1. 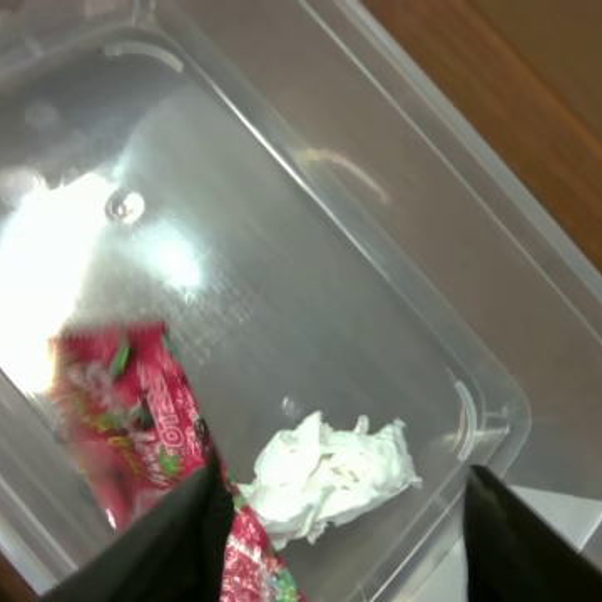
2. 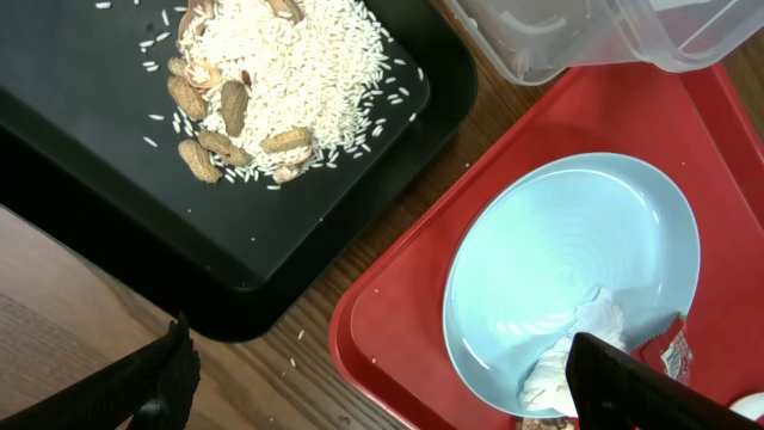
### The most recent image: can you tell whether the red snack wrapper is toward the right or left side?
Right

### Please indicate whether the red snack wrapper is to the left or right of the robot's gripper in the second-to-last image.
Left

